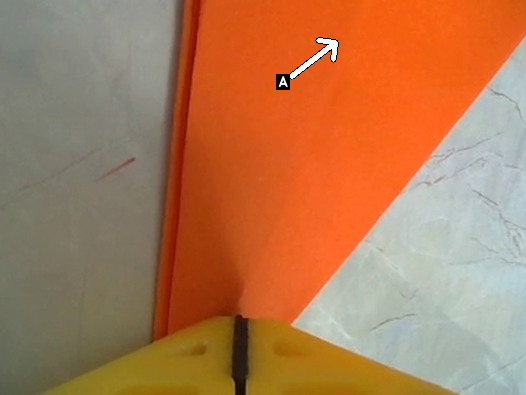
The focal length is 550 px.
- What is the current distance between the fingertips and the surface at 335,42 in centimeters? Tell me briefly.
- Distance from the claw tips to the surface at 335,42 is estimated at 5.3 centimetres.
